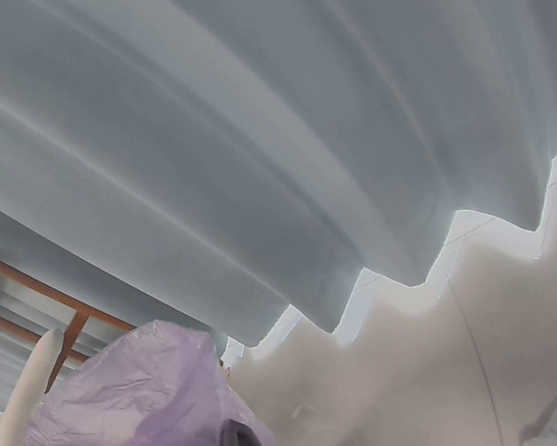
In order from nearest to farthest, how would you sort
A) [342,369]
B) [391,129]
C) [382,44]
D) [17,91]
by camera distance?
1. [17,91]
2. [382,44]
3. [391,129]
4. [342,369]

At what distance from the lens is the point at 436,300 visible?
452 mm

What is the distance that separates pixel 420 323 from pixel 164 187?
435mm

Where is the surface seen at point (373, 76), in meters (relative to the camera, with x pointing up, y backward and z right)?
(0.177, -0.345, 0.117)

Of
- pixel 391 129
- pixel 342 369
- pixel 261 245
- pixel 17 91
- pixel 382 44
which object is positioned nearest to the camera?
pixel 17 91

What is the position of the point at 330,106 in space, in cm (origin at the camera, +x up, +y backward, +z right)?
(12.1, -30.7, 5.5)

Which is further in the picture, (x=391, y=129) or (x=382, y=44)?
(x=391, y=129)

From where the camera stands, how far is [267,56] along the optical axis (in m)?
0.264

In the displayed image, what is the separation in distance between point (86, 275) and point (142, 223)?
0.649 feet

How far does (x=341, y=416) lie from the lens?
0.422m

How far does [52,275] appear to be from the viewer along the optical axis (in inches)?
18.66

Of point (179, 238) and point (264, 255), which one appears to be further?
point (179, 238)

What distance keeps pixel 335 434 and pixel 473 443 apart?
21.8 cm

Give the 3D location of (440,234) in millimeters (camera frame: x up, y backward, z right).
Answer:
(-10, -453, 260)

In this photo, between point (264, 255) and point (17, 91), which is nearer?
point (17, 91)

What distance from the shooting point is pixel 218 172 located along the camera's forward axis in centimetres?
38.3

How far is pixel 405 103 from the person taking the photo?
14.73 inches

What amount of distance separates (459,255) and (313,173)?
0.318m

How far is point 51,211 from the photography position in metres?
0.383

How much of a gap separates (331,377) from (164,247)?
0.386 meters

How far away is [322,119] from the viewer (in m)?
0.300

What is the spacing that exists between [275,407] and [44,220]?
0.552 meters

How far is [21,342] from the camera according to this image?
0.622 m
